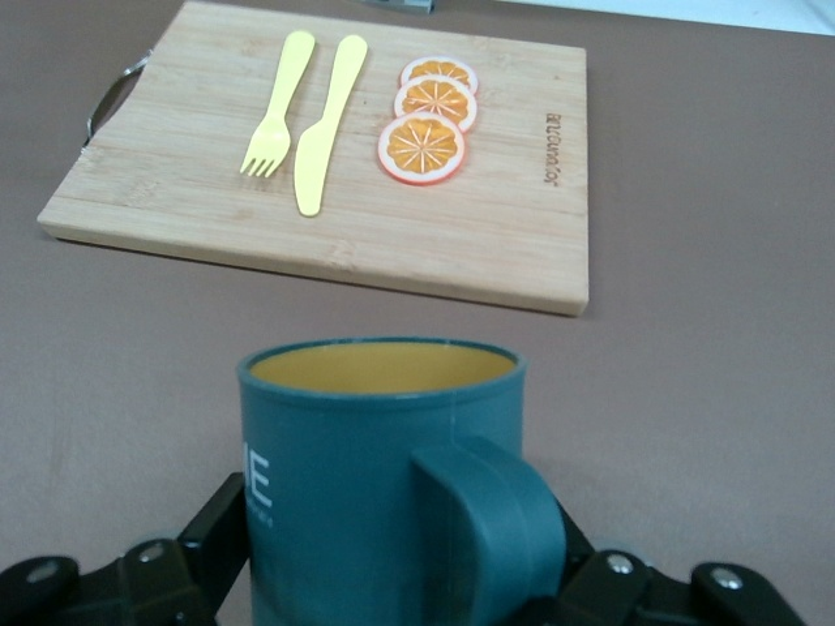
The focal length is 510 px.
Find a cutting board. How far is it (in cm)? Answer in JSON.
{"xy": [497, 235], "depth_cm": 30.1}
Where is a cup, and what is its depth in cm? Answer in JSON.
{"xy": [398, 509], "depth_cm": 10.5}
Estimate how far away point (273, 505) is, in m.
0.112
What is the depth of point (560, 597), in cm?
8.9
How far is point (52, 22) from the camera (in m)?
0.417
